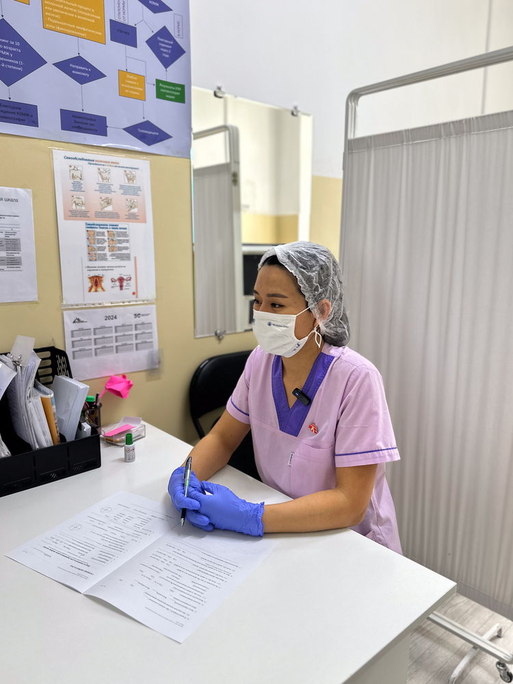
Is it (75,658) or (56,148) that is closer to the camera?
(75,658)

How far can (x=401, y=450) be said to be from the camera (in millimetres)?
1799

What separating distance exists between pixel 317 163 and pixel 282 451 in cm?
157

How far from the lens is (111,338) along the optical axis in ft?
5.77

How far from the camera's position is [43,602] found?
2.89ft

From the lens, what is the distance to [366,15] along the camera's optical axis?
2406 mm

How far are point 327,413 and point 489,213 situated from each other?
2.59 ft

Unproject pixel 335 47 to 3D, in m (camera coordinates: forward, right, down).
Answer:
(2.31, 0.38, -1.40)

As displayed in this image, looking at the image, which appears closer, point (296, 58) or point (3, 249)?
point (3, 249)

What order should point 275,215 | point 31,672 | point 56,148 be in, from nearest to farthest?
point 31,672 → point 56,148 → point 275,215

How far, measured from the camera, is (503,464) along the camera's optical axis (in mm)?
1515

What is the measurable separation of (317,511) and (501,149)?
1138 mm

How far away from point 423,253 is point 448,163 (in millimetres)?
289

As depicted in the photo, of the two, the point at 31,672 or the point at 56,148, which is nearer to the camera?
the point at 31,672

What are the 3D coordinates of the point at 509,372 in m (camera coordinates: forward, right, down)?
(1.46, 0.76, 0.09)

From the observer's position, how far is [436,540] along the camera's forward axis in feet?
5.70

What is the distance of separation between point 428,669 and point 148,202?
1888 mm

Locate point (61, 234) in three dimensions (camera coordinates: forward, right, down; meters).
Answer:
(1.59, -0.64, -0.35)

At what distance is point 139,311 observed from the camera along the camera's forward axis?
5.94ft

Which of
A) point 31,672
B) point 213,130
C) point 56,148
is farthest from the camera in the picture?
point 213,130

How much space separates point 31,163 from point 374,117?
1.84 meters

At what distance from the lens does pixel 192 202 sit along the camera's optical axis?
6.14 ft

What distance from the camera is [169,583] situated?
92 cm
